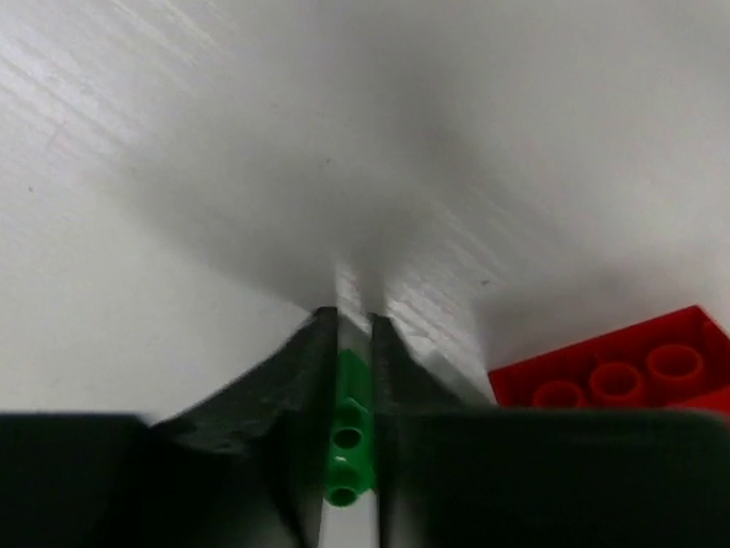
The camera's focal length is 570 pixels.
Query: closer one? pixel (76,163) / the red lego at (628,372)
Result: pixel (76,163)
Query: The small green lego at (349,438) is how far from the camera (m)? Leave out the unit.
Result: 0.156
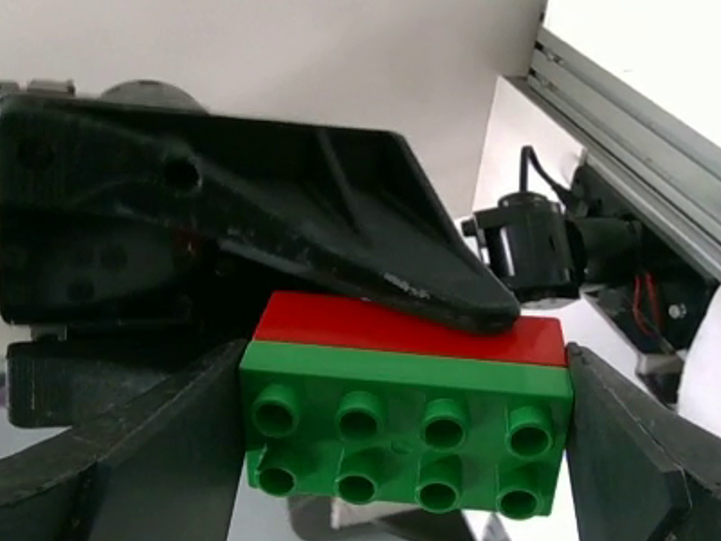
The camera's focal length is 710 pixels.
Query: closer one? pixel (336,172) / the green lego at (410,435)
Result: green lego at (410,435)
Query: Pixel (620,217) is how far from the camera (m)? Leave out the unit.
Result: 0.587
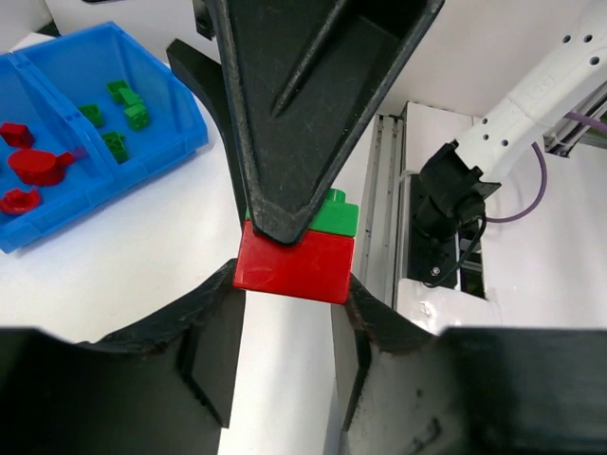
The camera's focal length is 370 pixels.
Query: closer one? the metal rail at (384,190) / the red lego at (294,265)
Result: red lego
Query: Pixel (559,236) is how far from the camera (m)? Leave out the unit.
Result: 0.604
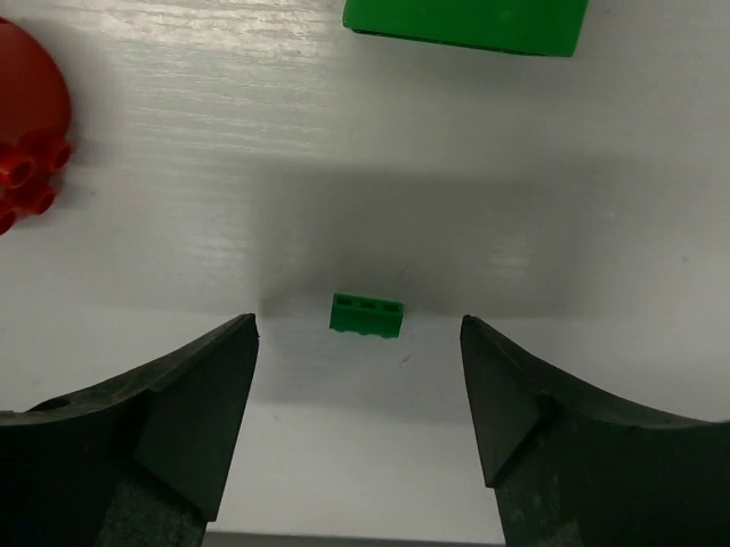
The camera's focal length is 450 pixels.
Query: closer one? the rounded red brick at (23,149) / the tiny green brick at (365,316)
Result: rounded red brick
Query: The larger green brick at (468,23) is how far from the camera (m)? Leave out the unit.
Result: 0.088
